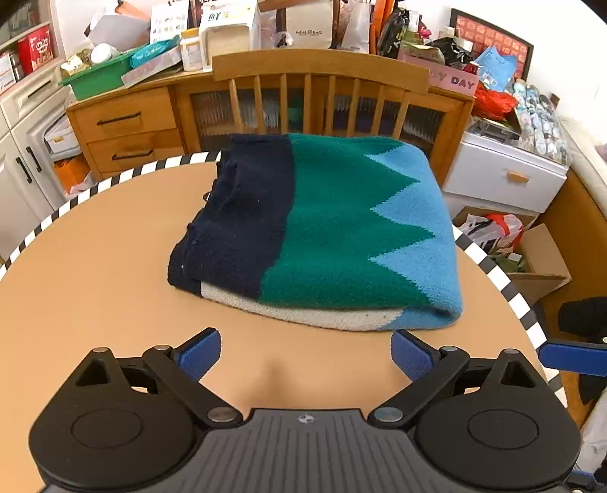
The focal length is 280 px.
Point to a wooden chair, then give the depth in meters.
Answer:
(322, 73), 0.499 meters

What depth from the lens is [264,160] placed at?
13.32 inches

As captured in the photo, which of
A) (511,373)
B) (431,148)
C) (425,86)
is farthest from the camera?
(431,148)

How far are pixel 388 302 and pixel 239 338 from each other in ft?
0.468

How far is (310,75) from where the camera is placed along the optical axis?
51.0 cm

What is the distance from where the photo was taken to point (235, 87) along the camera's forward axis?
0.532 metres

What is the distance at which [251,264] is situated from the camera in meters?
0.261

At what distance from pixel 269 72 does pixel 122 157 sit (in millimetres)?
585

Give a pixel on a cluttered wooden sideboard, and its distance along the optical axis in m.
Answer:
(129, 126), 0.663 m

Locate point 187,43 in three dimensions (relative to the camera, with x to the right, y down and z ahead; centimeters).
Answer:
(-29.5, -56.2, 50.6)

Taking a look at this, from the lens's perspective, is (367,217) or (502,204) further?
(502,204)

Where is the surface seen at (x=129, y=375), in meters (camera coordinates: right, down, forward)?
(-0.061, 0.038, 0.080)

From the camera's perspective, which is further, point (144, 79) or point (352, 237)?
point (144, 79)

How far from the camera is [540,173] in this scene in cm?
71.5

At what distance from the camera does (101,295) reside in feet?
0.910

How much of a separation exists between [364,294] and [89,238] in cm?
38.2

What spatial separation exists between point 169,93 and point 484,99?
0.914 meters

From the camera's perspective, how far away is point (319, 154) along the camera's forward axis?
1.119ft

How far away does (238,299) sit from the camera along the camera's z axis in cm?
26.6

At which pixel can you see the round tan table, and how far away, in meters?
(95, 288), 0.283 meters

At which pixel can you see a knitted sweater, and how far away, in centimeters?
[334, 232], 27.9 centimeters
